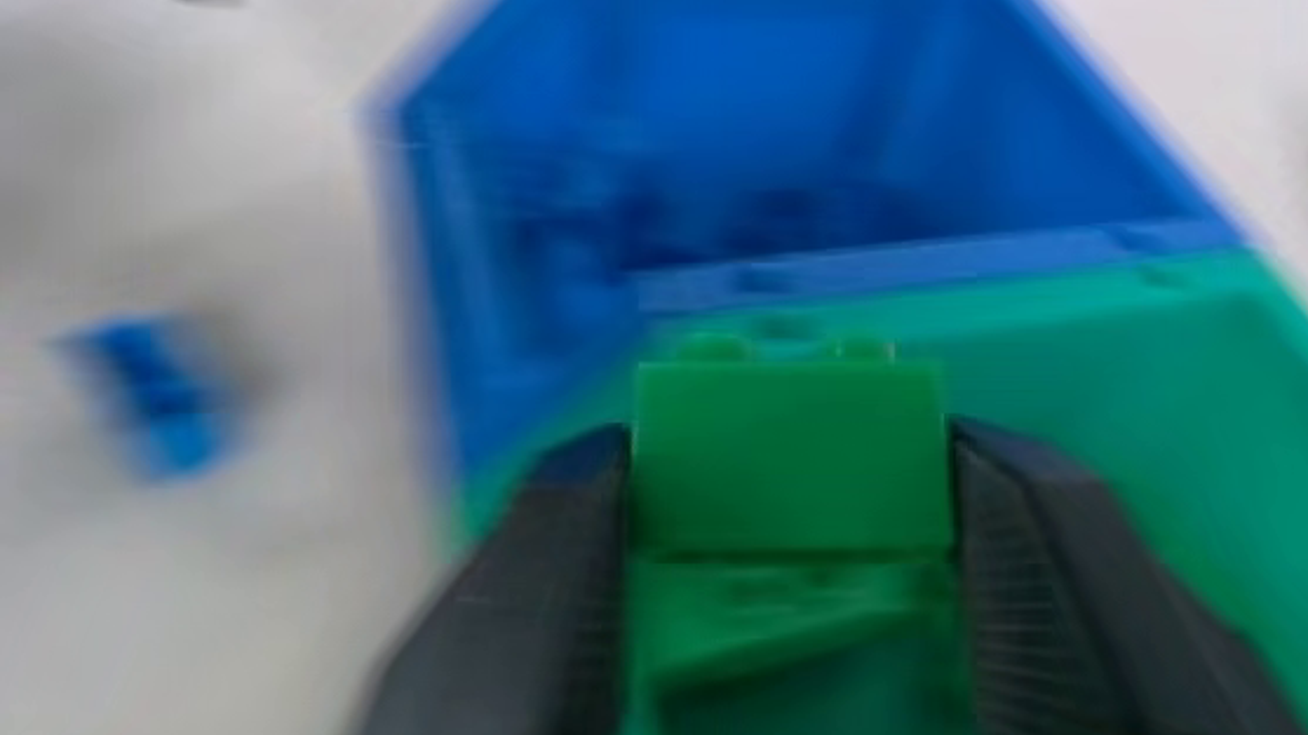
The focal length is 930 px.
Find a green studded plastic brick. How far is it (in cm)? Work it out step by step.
Location: (790, 456)
Endpoints: (791, 360), (791, 553)
Apparent span = 553 - 360 = 193 px
Physical span ≈ 1.9 cm
Depth = focal length × physical span / apparent span = 930 × 1.9 / 193 = 9.2 cm
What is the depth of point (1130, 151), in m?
0.227
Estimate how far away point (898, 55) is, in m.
0.257
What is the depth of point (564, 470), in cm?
8.2
